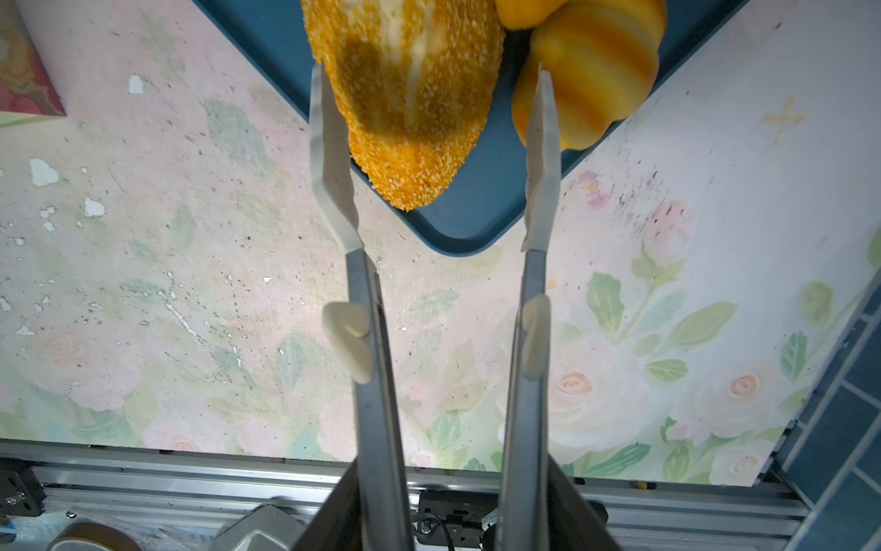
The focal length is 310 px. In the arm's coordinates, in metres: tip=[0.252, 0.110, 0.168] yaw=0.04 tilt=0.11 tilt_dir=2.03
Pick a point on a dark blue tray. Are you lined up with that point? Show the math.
Dark blue tray: pixel (475, 211)
Spot straight below the gripper: (453, 279)
Error right in the image ≈ 0.016 m
Error up in the image ≈ 0.049 m
Image right, in the arm's axes = (cos(yaw), sin(yaw)) = (cos(0.04), sin(0.04)) = (0.999, 0.040)
Image up, in the arm's axes = (-sin(yaw), cos(yaw)) = (-0.040, 0.999)
Move = error right × image right + error up × image up = 0.016 × (0.999, 0.040) + 0.049 × (-0.040, 0.999) = (0.014, 0.050) m
Goal = tip + move = (0.252, 0.110) + (0.014, 0.050) = (0.266, 0.160) m
Length of the move = √(0.014² + 0.050²) = 0.052 m
Lined up (within 0.02 m)? 0.052 ≥ 0.02, so no
